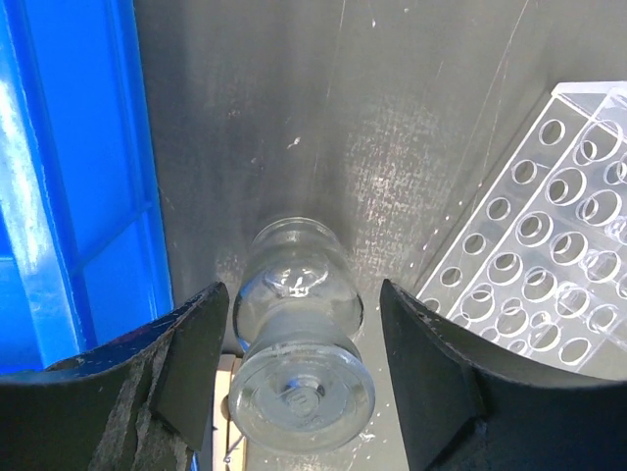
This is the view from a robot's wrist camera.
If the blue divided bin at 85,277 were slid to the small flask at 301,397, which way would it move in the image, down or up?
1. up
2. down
2
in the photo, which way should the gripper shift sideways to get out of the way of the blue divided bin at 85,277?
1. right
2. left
1
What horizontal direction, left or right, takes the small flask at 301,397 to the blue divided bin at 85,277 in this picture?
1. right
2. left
2
